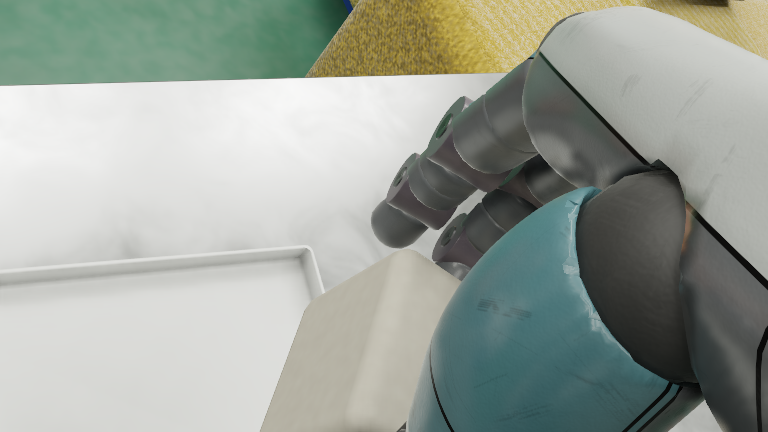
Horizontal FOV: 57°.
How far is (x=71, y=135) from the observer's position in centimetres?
46.7

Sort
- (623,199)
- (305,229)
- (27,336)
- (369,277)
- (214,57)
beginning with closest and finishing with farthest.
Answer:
1. (623,199)
2. (369,277)
3. (27,336)
4. (305,229)
5. (214,57)

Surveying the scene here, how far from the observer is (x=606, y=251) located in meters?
0.094

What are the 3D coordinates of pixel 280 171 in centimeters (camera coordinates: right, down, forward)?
(-8.0, -3.4, 54.3)

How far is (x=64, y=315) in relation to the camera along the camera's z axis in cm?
40.9

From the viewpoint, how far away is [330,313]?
218 mm

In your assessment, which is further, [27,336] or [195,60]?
[195,60]

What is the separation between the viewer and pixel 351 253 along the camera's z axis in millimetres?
543

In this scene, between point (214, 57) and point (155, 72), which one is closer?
point (155, 72)

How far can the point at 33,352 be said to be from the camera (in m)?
0.392

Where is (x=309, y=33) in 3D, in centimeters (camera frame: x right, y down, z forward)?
(-20.0, -49.0, 188.6)

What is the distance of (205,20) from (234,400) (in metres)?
1.450

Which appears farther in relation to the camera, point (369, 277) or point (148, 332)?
point (148, 332)

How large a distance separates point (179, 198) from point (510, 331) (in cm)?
42.0

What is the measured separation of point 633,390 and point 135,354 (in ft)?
1.241

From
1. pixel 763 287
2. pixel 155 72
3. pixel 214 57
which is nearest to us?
pixel 763 287

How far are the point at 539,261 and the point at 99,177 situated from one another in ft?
1.384

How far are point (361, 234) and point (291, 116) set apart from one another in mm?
114

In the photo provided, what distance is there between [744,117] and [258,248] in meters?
0.436

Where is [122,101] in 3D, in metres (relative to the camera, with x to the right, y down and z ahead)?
(-0.186, -0.081, 0.499)

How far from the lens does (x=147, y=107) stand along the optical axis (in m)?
0.508

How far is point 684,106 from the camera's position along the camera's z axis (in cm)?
9.9

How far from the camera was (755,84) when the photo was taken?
0.308ft
